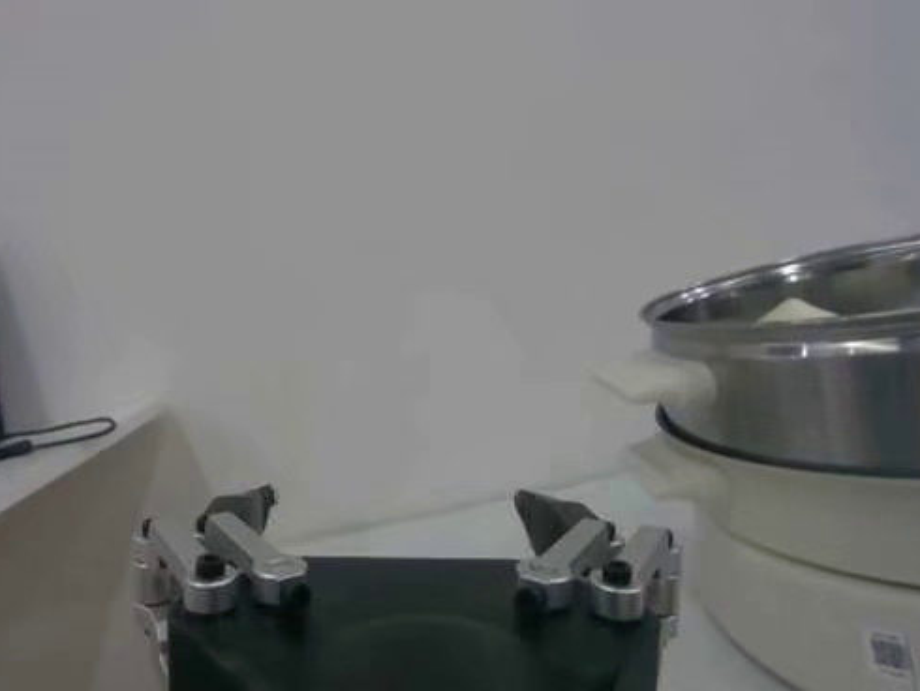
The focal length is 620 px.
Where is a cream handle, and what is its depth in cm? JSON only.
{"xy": [652, 378], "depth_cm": 35.8}
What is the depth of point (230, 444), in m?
0.743
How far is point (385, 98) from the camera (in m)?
0.684
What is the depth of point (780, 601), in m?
0.339
